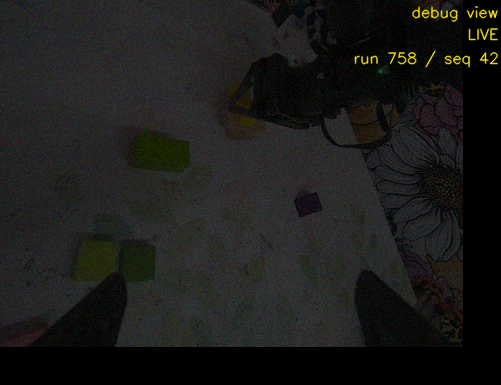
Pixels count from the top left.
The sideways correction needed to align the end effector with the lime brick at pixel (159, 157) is nine centimetres left.
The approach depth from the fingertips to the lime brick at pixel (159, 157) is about seventeen centimetres.
